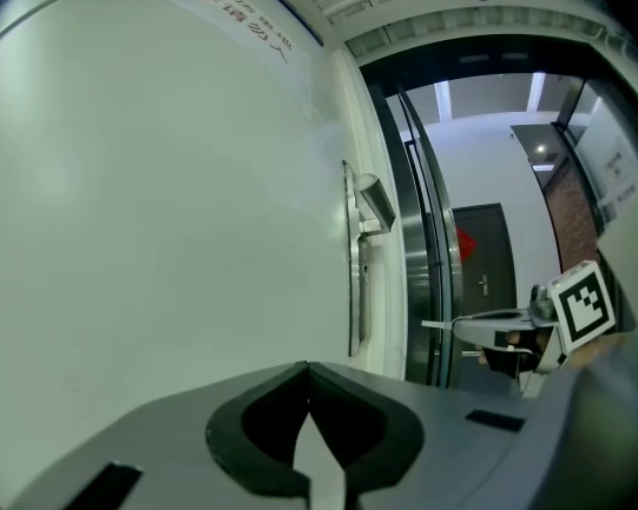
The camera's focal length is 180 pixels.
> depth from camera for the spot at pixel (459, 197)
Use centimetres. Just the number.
278.4
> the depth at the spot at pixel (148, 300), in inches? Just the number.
2.5
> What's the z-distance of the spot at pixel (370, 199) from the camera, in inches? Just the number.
7.6
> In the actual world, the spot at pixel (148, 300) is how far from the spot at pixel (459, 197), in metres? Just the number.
3.959
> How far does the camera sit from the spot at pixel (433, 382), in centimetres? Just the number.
45.3
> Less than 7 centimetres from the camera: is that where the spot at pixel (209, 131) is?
No.
